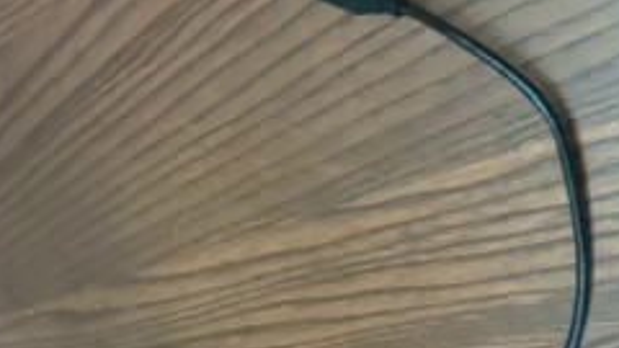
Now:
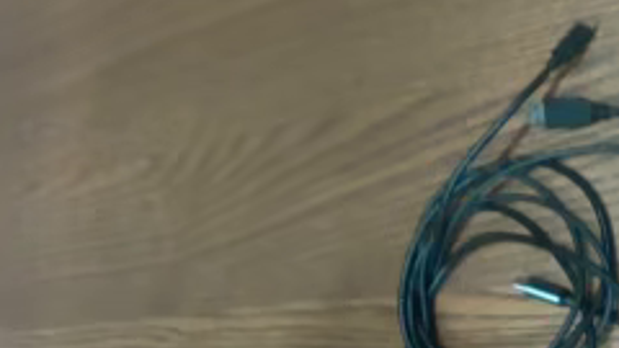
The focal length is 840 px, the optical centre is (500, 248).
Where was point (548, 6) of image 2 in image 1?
out of view
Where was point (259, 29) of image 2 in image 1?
out of view
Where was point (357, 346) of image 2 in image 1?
out of view
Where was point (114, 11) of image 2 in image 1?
out of view
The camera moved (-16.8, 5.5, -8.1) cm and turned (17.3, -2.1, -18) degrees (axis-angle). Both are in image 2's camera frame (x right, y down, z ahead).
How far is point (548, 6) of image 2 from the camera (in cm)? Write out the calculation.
In image 1: out of view, so can't triangulate
Depth by eye ≈ 46.7 cm
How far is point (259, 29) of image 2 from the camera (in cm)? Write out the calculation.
In image 1: out of view, so can't triangulate
Depth by eye ≈ 58.0 cm
